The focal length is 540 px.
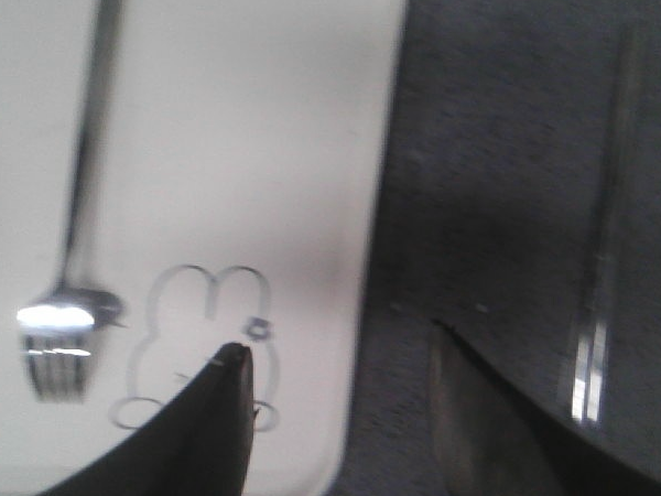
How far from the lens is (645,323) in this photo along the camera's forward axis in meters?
0.25

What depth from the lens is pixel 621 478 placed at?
0.215ft

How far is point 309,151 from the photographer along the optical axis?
23.3 cm

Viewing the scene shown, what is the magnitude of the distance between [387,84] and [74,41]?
5.11 inches

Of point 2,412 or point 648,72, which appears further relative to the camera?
point 648,72

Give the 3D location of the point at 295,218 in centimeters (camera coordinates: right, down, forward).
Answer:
(-1.5, -1.3, 23.3)

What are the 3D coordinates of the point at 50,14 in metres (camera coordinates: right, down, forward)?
(-0.113, -0.094, 0.219)

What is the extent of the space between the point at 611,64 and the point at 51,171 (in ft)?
0.82

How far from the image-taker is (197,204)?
0.23 m

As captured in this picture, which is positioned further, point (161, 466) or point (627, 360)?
point (627, 360)

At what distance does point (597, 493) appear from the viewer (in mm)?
63

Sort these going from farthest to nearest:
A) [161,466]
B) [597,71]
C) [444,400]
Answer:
[597,71] → [444,400] → [161,466]

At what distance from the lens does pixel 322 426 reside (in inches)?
9.40

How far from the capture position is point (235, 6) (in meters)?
0.23

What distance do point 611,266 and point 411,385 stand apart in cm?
10.7

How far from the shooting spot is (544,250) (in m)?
0.25

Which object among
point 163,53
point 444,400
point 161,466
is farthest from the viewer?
point 163,53

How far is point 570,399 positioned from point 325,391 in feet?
0.37

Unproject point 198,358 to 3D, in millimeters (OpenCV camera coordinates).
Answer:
(-56, 47, 232)

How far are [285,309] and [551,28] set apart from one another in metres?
0.17

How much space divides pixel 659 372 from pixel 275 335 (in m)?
0.18

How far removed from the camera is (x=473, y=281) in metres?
0.24
